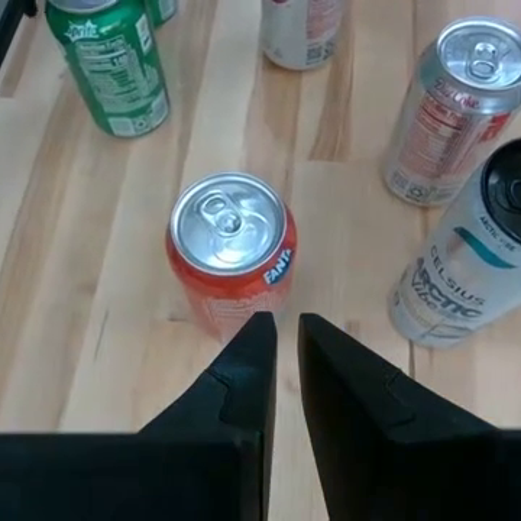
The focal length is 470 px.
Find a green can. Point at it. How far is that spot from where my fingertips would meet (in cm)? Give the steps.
Where the fingertips would meet: at (297, 336), depth ≈ 10.9 cm
Green can: at (102, 31), depth ≈ 29.0 cm
Ahead = object depth - fingertip depth = 29.0 - 10.9 = 18.1 cm
Right of the fingertips ≈ -10.3 cm
Down from the fingertips ≈ -15.8 cm
Total distance = √(ahead² + right² + down²) = √(18.1² + (-10.3)² + (-15.8)²) = 26.1 cm
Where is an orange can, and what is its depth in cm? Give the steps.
Position in the image: (230, 243)
Edge pixels: (178, 276), (295, 222)
Size in pixels = √((295 - 178)² + (276 - 222)²) = 129 px
True size ≈ 6.1 cm
Depth = focal length · true size / size in pixels = 470 · 6.1 / 129 = 22.2 cm
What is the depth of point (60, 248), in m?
0.351
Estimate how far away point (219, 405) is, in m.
0.064
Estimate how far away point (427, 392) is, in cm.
6.9
